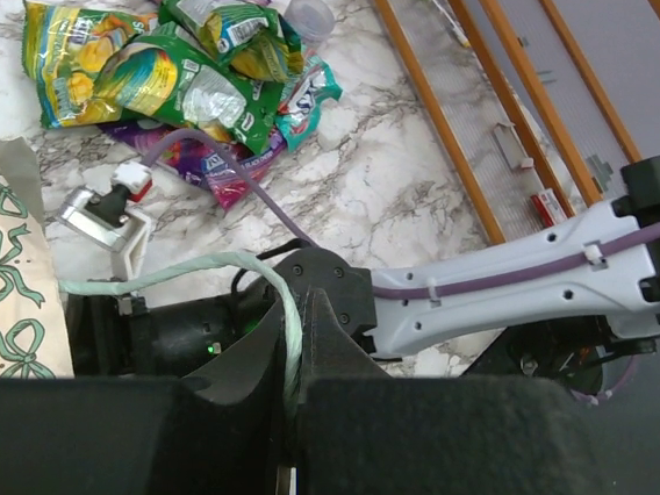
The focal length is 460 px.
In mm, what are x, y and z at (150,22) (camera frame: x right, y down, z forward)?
(-182, -228, 452)

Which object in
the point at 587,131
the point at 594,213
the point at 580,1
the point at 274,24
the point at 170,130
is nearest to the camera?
the point at 594,213

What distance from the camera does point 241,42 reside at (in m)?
0.39

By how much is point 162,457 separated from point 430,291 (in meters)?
0.28

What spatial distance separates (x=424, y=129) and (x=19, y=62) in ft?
1.56

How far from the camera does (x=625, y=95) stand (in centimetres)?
69.1

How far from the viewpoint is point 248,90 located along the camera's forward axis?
0.44 meters

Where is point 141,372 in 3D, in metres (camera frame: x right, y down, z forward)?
(-0.105, 0.070, 0.252)

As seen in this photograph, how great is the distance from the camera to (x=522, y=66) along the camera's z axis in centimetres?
50.3

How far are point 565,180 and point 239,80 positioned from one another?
57.0 cm

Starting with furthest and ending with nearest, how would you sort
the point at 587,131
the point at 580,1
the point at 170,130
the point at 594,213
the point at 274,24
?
the point at 580,1, the point at 587,131, the point at 170,130, the point at 274,24, the point at 594,213

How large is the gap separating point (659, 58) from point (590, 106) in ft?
0.67

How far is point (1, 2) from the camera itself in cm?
42.4

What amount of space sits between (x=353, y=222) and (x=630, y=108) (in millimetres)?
499

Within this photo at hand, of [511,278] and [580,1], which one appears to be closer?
[511,278]

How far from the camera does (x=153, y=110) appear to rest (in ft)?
1.25

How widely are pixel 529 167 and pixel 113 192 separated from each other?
24.39 inches

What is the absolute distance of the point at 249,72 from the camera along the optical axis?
1.454ft

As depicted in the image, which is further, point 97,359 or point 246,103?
point 246,103

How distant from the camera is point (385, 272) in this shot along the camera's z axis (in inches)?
12.66

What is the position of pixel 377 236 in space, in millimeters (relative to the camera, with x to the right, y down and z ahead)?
(55, -13, 535)

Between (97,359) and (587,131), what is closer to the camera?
(97,359)

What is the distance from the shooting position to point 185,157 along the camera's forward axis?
1.408ft
